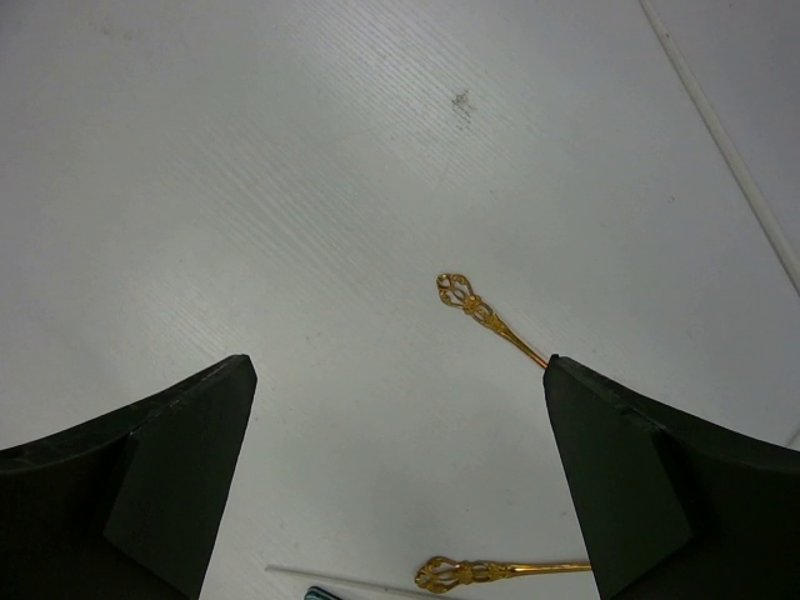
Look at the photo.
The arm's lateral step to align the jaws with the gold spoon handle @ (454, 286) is 4 centimetres right.
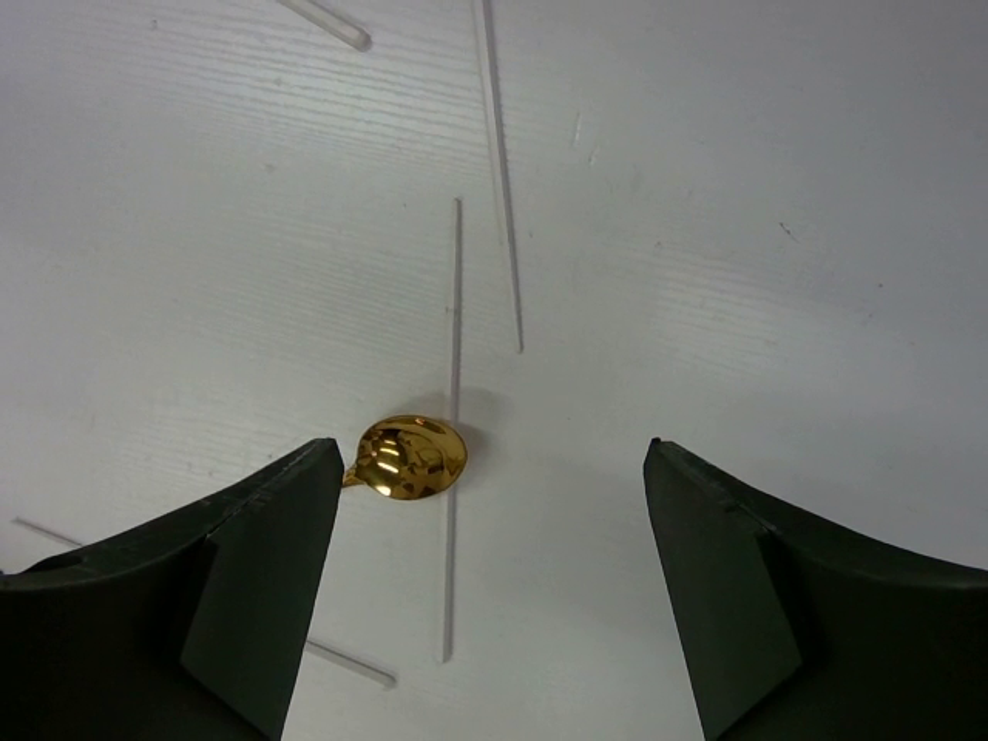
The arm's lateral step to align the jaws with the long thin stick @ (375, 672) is 6 centimetres left.
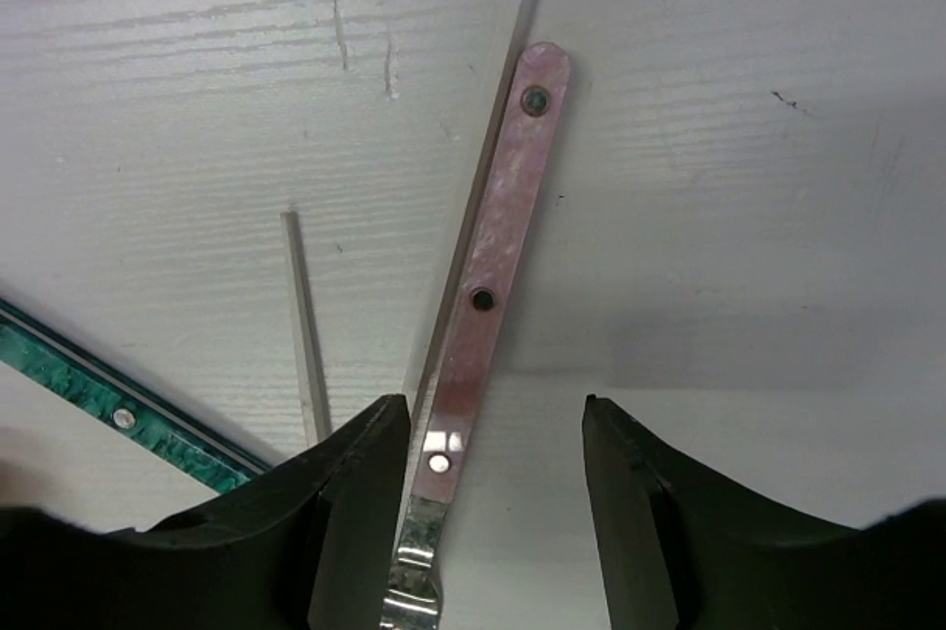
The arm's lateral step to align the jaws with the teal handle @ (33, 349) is 12 centimetres left.
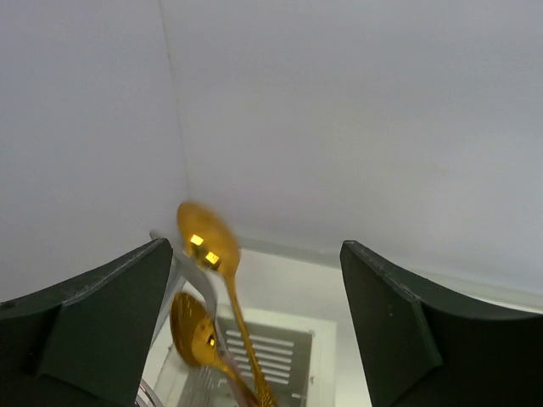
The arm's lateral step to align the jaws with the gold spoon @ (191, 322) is 4 centimetres left.
